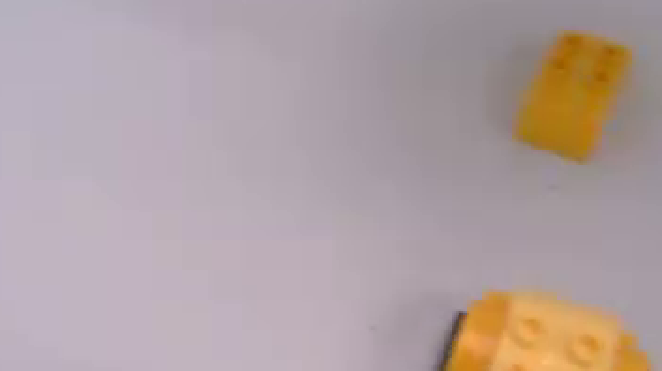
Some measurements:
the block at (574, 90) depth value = 0.285 metres
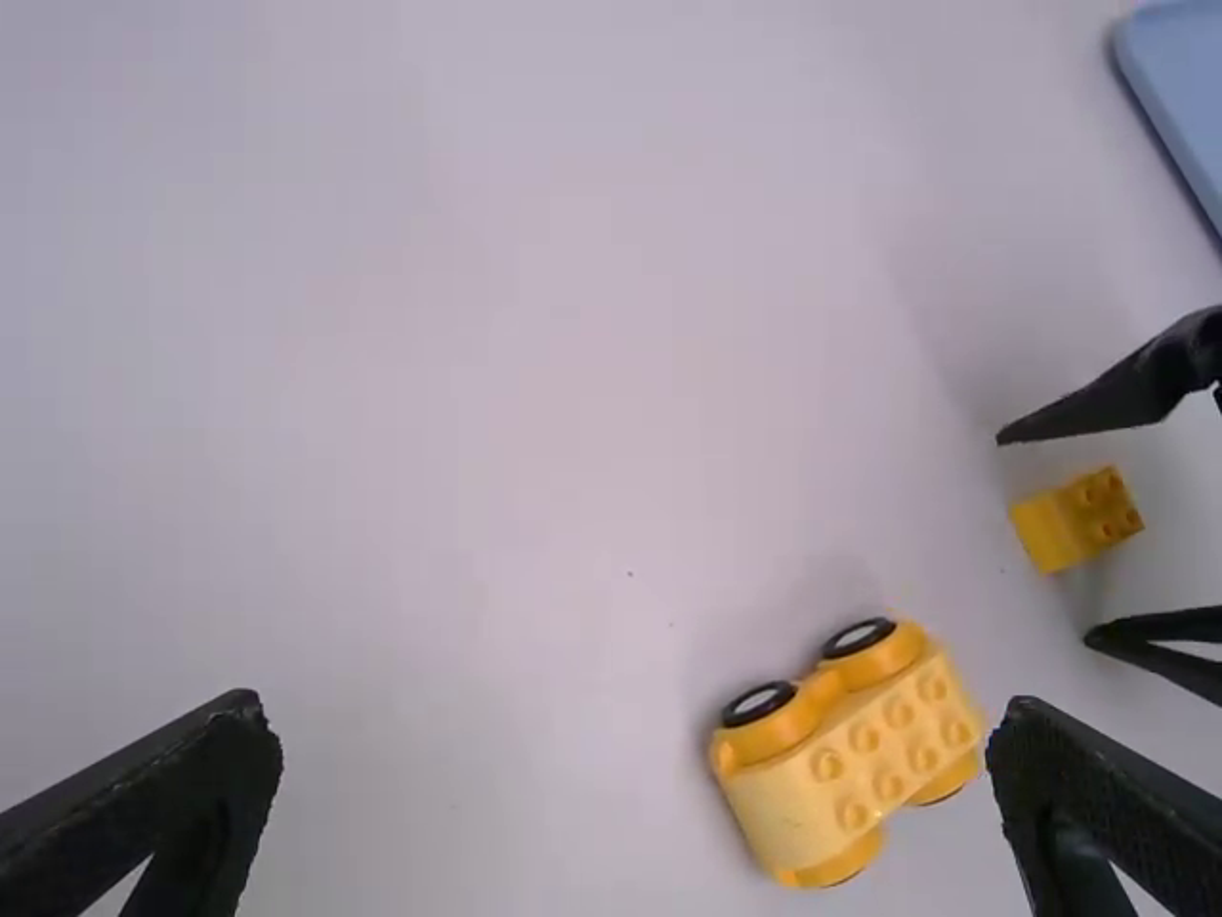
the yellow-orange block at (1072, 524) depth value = 0.313 metres
